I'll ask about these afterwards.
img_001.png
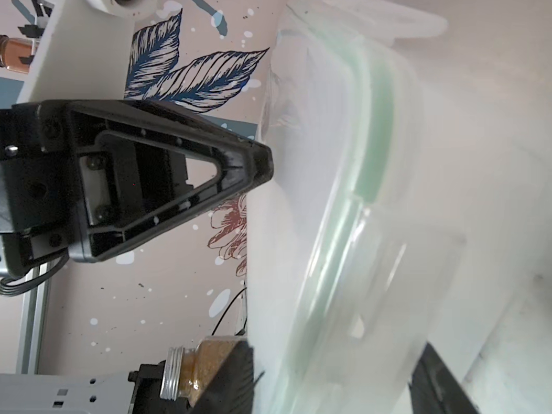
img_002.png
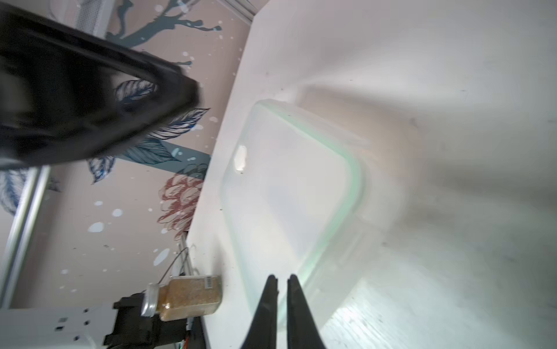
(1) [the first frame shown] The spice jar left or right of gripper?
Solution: Left
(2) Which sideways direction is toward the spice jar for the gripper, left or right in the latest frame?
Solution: Left
